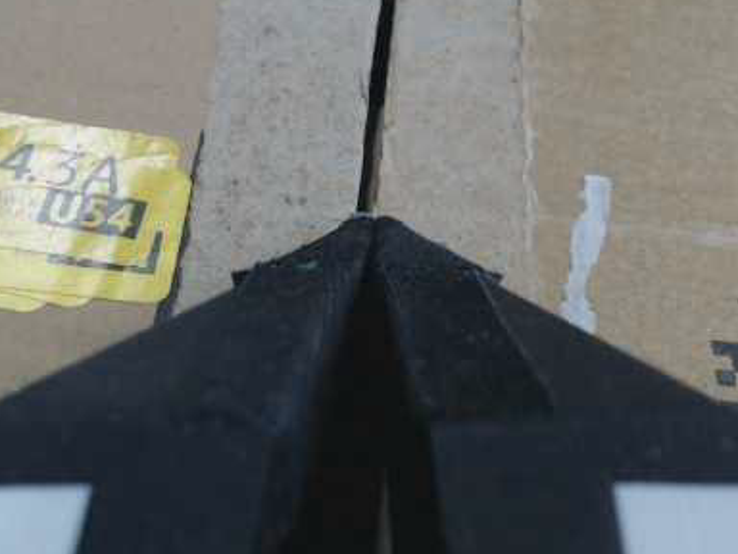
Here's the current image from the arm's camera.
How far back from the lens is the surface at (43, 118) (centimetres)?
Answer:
20.7 centimetres from the camera.
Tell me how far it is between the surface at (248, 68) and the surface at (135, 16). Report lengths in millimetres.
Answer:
The distance is about 24 millimetres.
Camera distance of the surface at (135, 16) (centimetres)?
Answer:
Somewhere near 22.4 centimetres.
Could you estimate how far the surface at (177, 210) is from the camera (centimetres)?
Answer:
About 19.9 centimetres from the camera.
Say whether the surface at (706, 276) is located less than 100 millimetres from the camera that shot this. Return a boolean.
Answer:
false
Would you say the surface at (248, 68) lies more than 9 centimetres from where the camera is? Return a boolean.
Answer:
true
